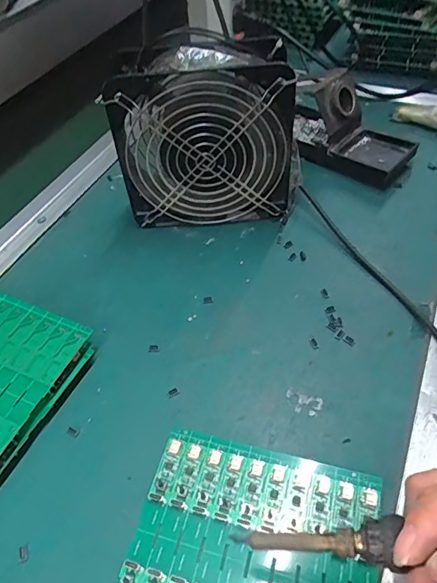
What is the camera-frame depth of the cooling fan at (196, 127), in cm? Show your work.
Opposite edges: (95, 102), (295, 102)
Physical size across the view ≈ 17.9 cm
Size in the image = 295 − 95 = 200 px
Focal length ≈ 460 px
Depth = focal length × physical size / size in the image = 460 × 17.9 / 200 = 41.2 cm
